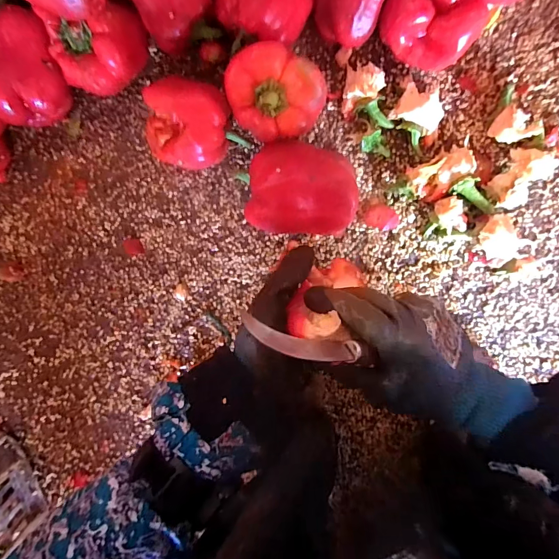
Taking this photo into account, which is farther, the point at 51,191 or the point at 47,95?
the point at 51,191

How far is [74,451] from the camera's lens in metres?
0.539

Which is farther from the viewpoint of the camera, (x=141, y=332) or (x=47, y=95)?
(x=141, y=332)

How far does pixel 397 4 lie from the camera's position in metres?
0.355

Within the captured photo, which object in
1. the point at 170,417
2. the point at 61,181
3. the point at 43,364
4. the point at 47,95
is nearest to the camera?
the point at 170,417

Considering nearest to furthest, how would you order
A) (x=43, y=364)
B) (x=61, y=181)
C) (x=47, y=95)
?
1. (x=47, y=95)
2. (x=61, y=181)
3. (x=43, y=364)

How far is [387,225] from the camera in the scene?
1.481ft

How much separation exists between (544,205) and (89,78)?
0.527 metres

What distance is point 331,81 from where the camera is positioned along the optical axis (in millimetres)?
422

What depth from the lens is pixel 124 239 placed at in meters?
0.467

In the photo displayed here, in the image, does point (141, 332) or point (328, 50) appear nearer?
point (328, 50)

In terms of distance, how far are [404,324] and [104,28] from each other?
0.390 meters

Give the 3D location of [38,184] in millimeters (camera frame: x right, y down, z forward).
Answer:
(-304, -122, 466)

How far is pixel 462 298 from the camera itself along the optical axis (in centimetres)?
46.8

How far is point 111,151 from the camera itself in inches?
17.80

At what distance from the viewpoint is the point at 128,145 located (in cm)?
44.8

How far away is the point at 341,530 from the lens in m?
0.526

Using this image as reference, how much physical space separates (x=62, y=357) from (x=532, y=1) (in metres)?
0.713

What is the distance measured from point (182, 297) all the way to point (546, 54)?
1.667ft

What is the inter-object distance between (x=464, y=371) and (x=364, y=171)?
259 millimetres

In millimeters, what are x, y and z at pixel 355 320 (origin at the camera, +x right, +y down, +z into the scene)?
(55, 28, 278)

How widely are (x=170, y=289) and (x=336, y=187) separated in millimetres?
251

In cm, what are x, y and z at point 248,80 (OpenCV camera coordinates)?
(-2.9, -18.6, 33.8)
